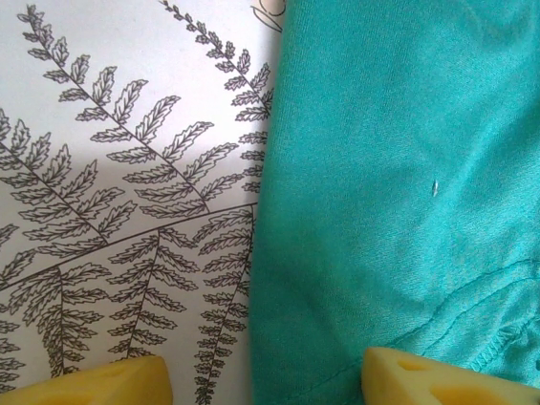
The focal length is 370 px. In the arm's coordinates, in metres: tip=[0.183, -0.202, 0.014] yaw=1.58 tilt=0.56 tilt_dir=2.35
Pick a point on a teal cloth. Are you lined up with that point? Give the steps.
Teal cloth: pixel (408, 222)
Spot straight below the gripper: (254, 358)
Gap right in the image ≈ 0.046 m
Gap up in the image ≈ 0.035 m
Image right, in the arm's axes = (cos(yaw), sin(yaw)) = (cos(1.58), sin(1.58)) = (-0.009, 1.000)
Image up, in the arm's axes = (-sin(yaw), cos(yaw)) = (-1.000, -0.009)
Move = gap right × image right + gap up × image up = 0.046 × (-0.009, 1.000) + 0.035 × (-1.000, -0.009) = (-0.035, 0.046) m
Target = tip + move = (0.183, -0.202) + (-0.035, 0.046) = (0.148, -0.156) m
Length of the move = √((-0.035)² + 0.046²) = 0.058 m
Lined up (within 0.02 m)? 0.058 ≥ 0.02, so no
